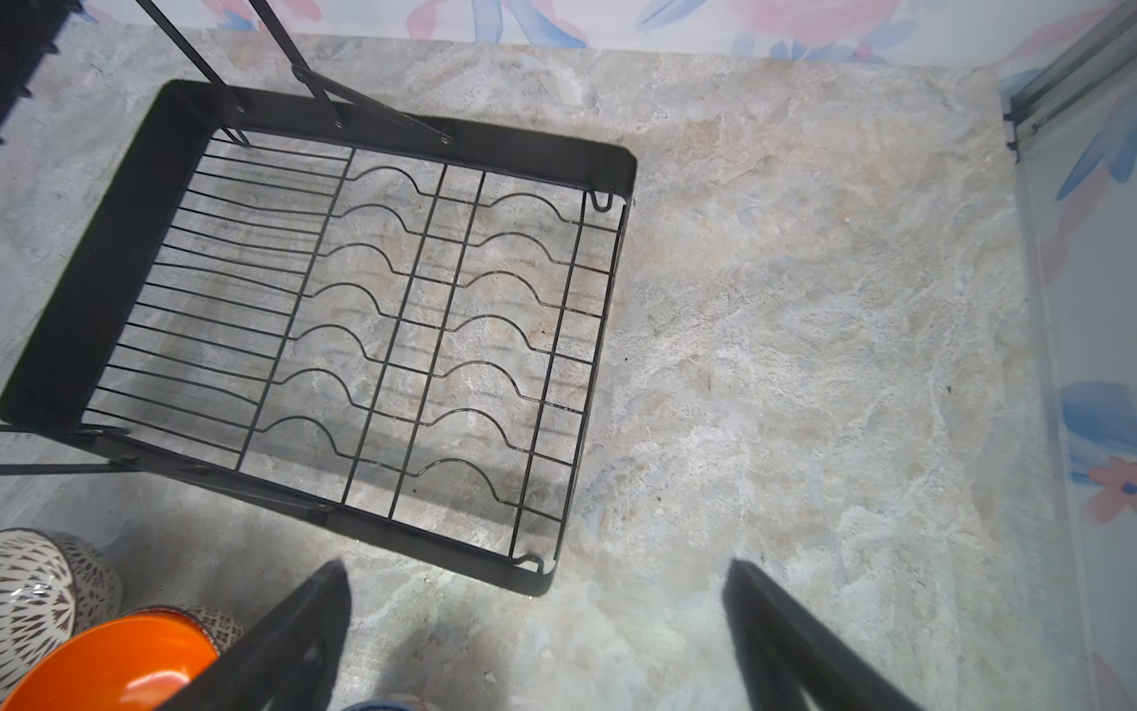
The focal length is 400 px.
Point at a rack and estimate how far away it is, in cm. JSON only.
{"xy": [317, 336], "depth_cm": 34.3}
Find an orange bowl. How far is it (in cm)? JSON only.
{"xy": [120, 668], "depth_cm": 24.9}
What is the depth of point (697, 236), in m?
0.341
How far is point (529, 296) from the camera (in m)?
0.336
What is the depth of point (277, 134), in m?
0.367
